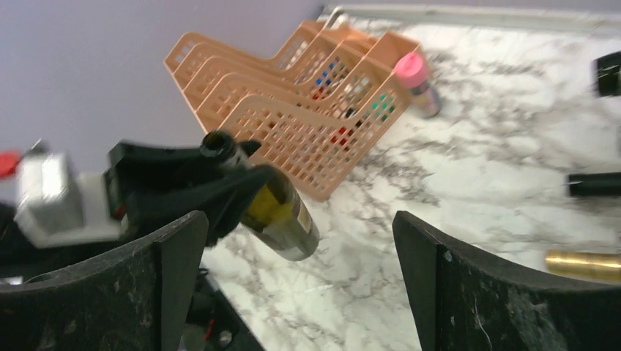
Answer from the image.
### The bottle located at x=277, y=219 is how far from the camera, in inches? Roughly is fine. Say it as you would aloud.
fourteen inches

### Tell me the distance from the camera to the pink-capped container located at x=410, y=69. In inches, please. Roughly is fine. Say it as you would aloud.
eighteen inches

### Exercise: find the lateral displacement from the fingertips to the pink-capped container. In inches, please. Roughly is fine. Say it as you would aloud.
six inches right

### Would you say the bottle located at x=277, y=219 is left or right of the gripper?
left

